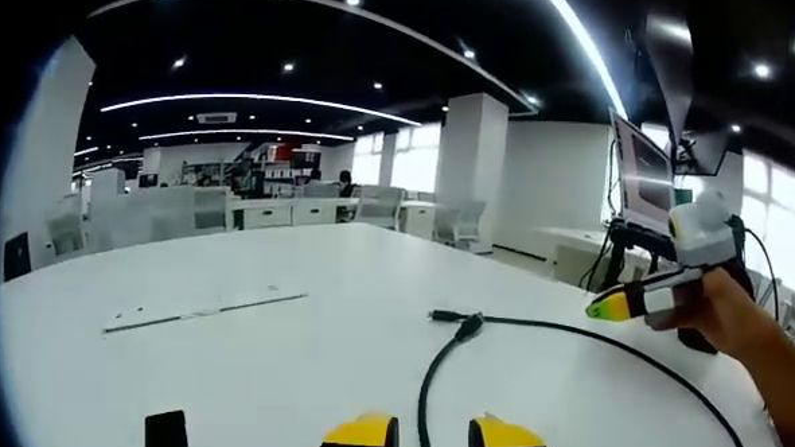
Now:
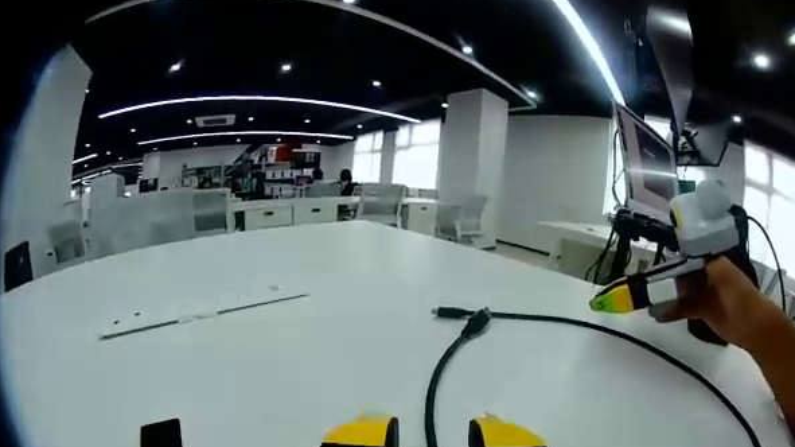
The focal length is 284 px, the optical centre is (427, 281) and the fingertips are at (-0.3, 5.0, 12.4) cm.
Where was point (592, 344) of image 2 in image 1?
[586, 350]
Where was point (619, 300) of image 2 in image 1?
[615, 308]
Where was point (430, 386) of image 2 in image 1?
[423, 386]
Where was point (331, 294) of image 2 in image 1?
[329, 295]
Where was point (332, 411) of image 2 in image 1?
[331, 411]
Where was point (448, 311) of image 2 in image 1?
[443, 314]
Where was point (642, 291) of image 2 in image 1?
[638, 299]
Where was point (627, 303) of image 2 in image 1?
[623, 311]
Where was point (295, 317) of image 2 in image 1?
[293, 317]
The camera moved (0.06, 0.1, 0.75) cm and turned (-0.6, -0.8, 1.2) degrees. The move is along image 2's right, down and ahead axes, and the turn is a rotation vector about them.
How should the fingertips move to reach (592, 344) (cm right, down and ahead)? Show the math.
In image 1: (586, 350)
Lens distortion: too large to triangulate
Estimated depth ≈ 27.3 cm
Right of the camera ≈ 18.4 cm
Down from the camera ≈ 6.9 cm
From the fingertips = (right, down, depth) - fingertips = (18.4, 6.9, 27.3) - (-0.3, 5.0, 12.4) = (18.7, 1.9, 14.9) cm
Between the fingers? no
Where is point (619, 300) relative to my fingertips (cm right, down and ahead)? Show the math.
In image 1: (615, 308)
Lens distortion: too large to triangulate
Estimated depth ≈ 24.5 cm
Right of the camera ≈ 19.8 cm
Down from the camera ≈ 2.0 cm
From the fingertips = (right, down, depth) - fingertips = (19.8, 2.0, 24.5) - (-0.3, 5.0, 12.4) = (20.1, -3.0, 12.1) cm
Between the fingers? no
